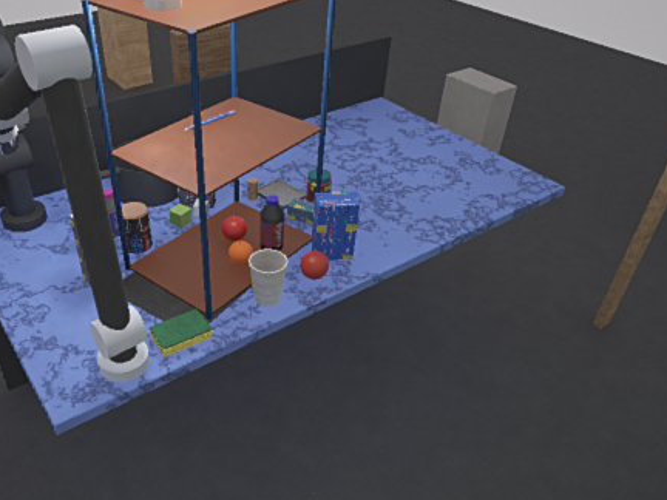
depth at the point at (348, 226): 1.48 m.
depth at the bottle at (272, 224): 1.48 m.
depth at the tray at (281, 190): 1.78 m.
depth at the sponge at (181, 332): 1.24 m.
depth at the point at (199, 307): 1.34 m.
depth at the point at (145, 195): 1.64 m.
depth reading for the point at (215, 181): 1.19 m.
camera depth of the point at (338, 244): 1.51 m.
